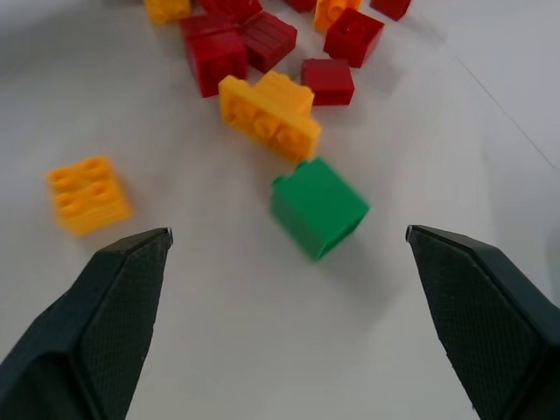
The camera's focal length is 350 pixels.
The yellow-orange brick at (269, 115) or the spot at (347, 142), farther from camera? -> The spot at (347, 142)
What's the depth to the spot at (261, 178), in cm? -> 20.3 cm
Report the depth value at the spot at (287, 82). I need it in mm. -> 198 mm
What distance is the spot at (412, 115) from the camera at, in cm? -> 23.3 cm
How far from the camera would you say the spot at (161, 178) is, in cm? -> 19.8 cm
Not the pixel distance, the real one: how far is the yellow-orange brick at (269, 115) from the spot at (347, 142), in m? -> 0.058 m
